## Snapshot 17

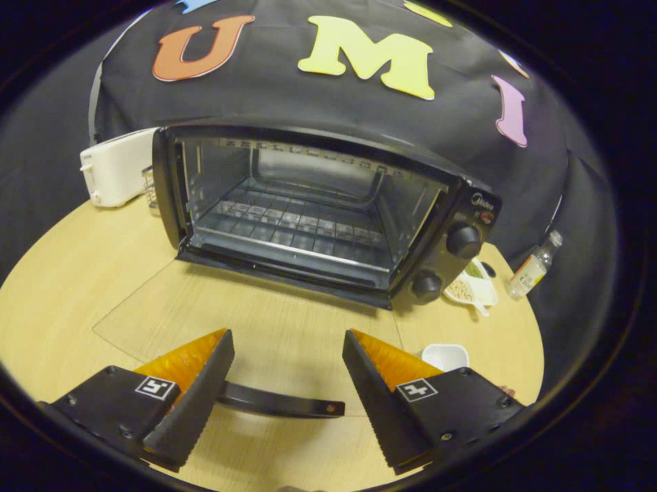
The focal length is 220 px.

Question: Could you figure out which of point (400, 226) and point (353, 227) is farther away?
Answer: point (353, 227)

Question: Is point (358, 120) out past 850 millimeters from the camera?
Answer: no

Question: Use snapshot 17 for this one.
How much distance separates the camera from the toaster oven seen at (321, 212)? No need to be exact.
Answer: roughly 348 millimeters

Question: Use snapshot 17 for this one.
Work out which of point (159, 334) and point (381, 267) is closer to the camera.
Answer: point (159, 334)

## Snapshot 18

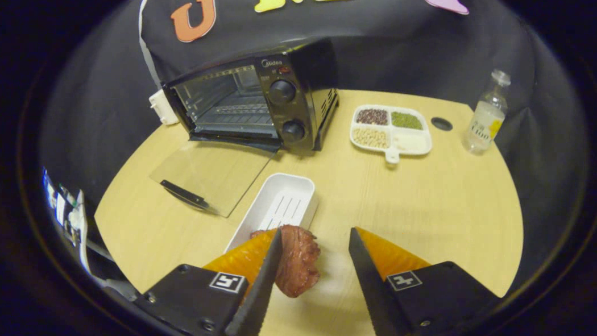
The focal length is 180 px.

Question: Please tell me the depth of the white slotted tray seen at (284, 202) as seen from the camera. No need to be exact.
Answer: roughly 270 millimeters

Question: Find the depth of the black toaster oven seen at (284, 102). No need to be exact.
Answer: roughly 231 millimeters

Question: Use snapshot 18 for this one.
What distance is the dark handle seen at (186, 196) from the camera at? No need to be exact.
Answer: roughly 259 millimeters

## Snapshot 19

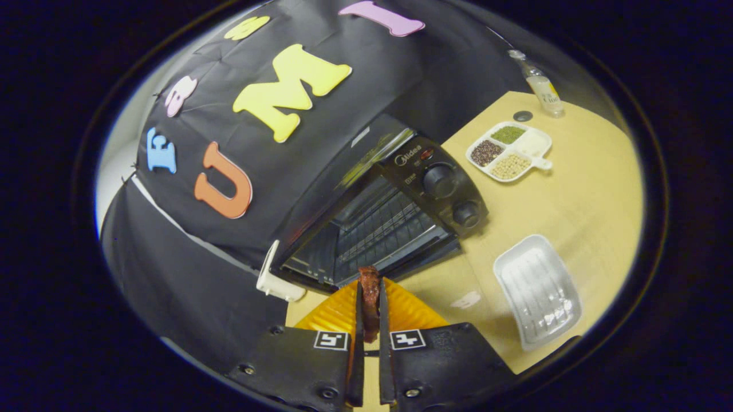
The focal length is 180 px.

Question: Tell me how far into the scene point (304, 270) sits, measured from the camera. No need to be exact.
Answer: roughly 311 millimeters

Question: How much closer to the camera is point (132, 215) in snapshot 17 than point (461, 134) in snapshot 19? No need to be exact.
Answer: 154 millimeters

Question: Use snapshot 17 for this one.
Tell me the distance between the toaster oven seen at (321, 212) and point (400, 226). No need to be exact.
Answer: roughly 136 millimeters

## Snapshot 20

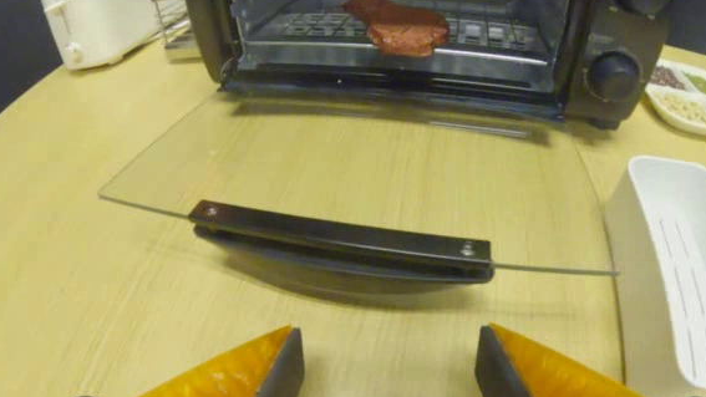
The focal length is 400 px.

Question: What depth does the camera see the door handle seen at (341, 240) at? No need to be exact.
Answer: roughly 159 millimeters

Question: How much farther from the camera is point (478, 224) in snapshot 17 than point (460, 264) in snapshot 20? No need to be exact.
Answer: 25 millimeters

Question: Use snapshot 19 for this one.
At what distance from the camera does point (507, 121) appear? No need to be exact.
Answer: roughly 309 millimeters

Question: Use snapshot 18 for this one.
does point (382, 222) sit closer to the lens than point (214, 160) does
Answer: yes

